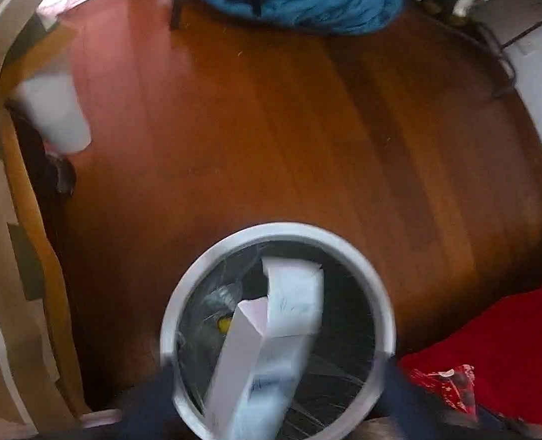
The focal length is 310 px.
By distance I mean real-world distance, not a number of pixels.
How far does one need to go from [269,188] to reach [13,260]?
0.48 meters

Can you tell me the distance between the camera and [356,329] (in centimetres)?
35.2

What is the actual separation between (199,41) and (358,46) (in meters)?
0.47

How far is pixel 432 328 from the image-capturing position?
0.65 meters

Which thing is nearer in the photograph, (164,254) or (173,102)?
(164,254)

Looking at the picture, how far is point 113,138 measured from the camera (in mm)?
543

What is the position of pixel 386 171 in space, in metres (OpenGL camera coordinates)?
(0.277, 0.125, -0.710)

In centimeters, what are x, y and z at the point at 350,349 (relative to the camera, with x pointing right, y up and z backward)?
(10.1, -16.0, -35.5)

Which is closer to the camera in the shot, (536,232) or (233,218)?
(233,218)

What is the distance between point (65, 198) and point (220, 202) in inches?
11.94

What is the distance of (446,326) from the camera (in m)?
0.67

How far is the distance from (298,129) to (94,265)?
497mm

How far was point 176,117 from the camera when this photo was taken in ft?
1.94

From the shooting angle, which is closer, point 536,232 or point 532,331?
point 532,331

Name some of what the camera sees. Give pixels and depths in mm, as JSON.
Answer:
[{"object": "wooden floor", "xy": [275, 134], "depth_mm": 644}, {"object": "round white bin", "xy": [368, 280], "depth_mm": 319}]

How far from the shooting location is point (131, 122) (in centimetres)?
56.2

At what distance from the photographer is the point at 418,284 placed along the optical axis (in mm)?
663

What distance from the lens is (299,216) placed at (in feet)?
2.01
